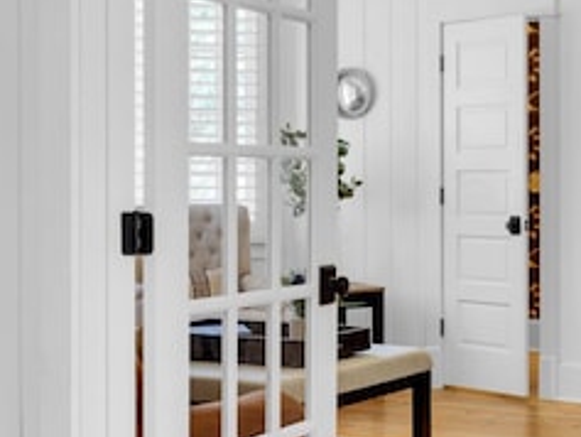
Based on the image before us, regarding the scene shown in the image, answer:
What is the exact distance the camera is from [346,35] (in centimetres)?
748

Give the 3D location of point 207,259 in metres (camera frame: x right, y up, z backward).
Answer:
(-0.18, -0.09, -2.68)

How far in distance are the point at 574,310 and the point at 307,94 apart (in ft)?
13.0

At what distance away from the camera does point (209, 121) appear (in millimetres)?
2674

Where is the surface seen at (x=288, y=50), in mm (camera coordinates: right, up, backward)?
(-4, 394, -2875)

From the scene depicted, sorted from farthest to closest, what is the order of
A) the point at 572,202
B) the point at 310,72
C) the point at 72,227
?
the point at 572,202 > the point at 310,72 > the point at 72,227

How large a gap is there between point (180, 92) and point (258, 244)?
0.42m

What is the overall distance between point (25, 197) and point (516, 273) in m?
4.58

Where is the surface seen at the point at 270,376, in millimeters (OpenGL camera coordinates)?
(-42, -364, -2836)

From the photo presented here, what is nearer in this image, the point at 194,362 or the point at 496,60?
the point at 194,362

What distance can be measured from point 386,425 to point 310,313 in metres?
3.10

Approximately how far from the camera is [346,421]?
609 cm

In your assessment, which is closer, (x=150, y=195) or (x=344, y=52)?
(x=150, y=195)

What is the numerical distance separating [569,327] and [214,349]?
13.9ft

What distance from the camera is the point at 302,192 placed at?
2937 mm

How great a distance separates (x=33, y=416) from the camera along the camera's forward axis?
98.9 inches

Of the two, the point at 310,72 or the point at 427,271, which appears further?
the point at 427,271

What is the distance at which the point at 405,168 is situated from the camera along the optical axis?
285 inches

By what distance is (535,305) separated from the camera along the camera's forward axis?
8.51m

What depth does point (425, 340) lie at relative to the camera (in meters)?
7.16

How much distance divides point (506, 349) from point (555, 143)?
3.91 feet

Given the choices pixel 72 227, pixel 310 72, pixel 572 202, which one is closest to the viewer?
pixel 72 227

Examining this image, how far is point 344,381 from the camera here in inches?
178
